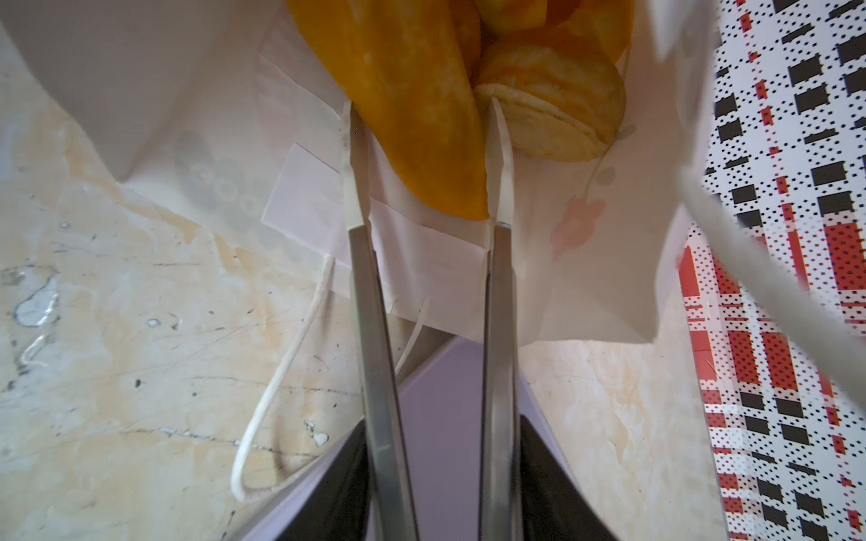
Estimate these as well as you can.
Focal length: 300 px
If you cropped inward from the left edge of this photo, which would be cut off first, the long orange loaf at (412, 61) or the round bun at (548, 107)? the long orange loaf
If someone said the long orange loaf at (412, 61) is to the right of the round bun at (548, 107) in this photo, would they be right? no
